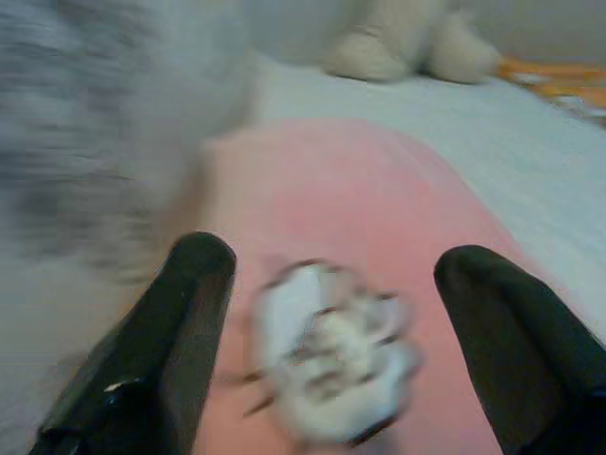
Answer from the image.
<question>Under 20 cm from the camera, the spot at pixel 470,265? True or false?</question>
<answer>true</answer>
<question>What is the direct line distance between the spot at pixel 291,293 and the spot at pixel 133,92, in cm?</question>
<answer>Approximately 19.8 cm.</answer>
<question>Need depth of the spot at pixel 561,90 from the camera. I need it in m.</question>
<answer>Close to 1.024 m.</answer>
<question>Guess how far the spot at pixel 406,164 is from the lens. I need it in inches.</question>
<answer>Close to 12.4 in.</answer>
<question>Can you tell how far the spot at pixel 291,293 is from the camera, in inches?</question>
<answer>That's 7.0 in.</answer>
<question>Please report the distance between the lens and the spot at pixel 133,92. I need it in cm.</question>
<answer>I'd say 28.0 cm.</answer>
